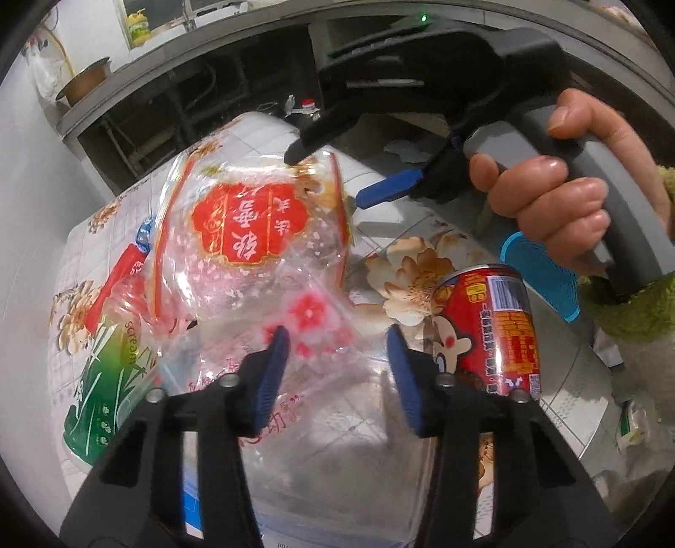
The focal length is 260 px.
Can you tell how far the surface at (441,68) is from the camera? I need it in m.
0.078 metres.
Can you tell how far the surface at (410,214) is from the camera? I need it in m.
0.240 metres.
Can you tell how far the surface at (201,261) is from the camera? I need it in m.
0.146 metres.
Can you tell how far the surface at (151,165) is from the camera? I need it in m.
1.098 metres.
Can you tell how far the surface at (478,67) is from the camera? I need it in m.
0.073 metres.
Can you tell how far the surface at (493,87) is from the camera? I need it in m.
0.080 metres.
